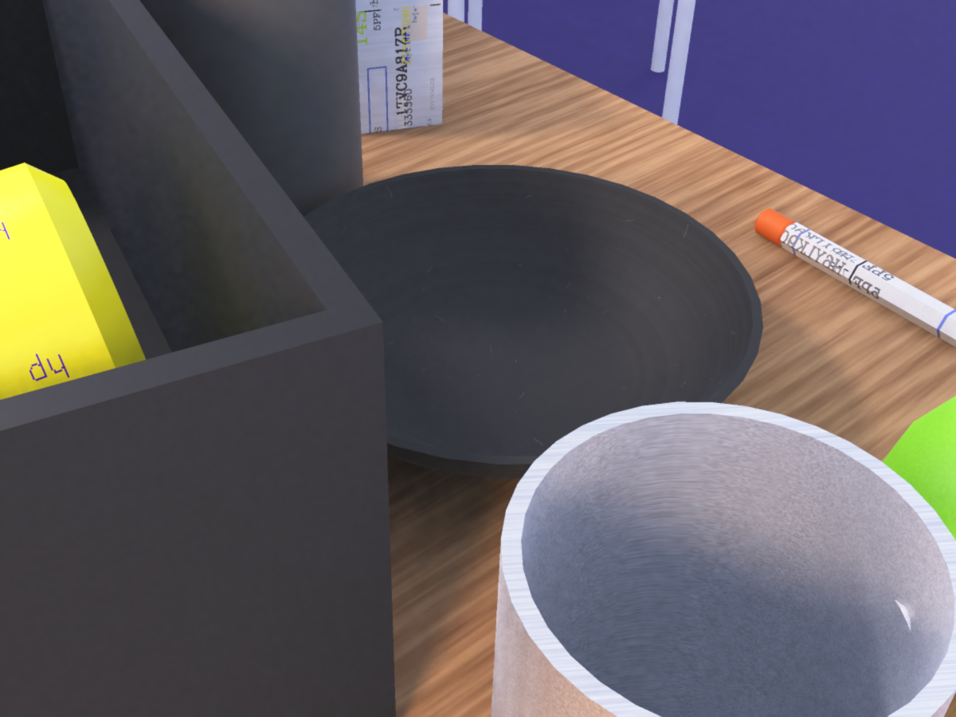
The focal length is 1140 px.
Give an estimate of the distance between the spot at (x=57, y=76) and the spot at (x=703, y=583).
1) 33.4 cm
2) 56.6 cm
1

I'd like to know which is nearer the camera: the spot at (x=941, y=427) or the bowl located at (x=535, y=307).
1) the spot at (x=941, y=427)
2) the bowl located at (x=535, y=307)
1

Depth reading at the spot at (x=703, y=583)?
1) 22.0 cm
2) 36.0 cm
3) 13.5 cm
1

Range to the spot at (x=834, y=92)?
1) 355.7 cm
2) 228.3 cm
2

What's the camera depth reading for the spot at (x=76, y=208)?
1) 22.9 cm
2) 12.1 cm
1

